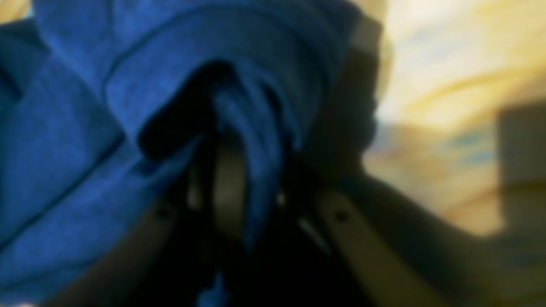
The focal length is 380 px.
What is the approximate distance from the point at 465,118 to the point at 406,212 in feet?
0.098

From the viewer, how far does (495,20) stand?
0.095m

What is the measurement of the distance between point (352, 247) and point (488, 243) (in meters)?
0.053

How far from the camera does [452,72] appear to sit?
10.0 centimetres

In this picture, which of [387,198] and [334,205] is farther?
[387,198]

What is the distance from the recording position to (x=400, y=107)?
0.348ft

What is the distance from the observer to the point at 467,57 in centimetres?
9.8

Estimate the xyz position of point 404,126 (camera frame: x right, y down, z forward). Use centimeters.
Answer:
(3.6, -0.7, 10.6)

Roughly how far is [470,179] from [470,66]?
2.9 centimetres

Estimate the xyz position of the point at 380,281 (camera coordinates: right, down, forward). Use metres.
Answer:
(0.018, 0.022, 0.064)

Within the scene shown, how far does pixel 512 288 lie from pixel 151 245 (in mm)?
96

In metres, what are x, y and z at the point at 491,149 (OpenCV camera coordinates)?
(0.056, -0.001, 0.100)

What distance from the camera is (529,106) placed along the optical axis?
0.312ft

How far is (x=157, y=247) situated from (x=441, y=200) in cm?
7.8

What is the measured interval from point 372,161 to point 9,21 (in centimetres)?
15.1

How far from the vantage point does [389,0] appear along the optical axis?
0.337 ft

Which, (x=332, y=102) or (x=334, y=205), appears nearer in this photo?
(x=334, y=205)

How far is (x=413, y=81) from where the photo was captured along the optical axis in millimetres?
104

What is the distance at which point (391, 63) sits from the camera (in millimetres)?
105

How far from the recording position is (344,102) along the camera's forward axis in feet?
0.366
